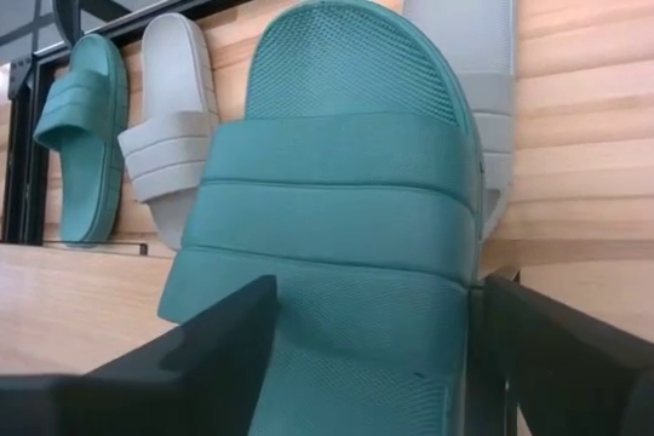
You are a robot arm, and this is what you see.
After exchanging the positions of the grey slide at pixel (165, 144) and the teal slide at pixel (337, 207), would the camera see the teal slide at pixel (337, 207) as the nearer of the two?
No
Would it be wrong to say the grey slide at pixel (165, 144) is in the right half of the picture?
Yes
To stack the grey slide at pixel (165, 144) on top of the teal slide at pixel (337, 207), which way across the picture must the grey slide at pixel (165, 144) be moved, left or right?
Right
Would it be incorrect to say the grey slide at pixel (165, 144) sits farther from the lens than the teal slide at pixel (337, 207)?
No
